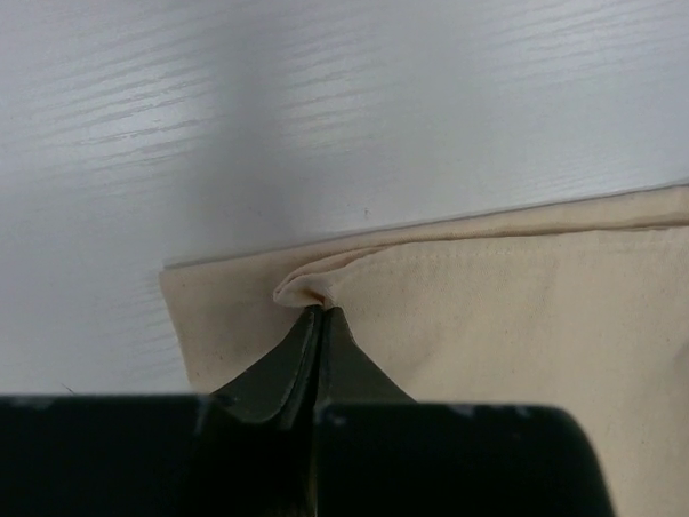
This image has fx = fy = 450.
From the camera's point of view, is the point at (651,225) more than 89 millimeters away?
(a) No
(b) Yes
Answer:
b
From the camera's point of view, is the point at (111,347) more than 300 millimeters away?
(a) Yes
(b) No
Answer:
b
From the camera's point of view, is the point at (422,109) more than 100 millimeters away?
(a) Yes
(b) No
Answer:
a
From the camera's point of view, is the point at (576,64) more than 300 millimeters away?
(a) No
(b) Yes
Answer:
a
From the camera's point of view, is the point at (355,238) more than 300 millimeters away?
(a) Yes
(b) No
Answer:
b
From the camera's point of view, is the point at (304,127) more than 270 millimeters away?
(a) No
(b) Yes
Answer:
a
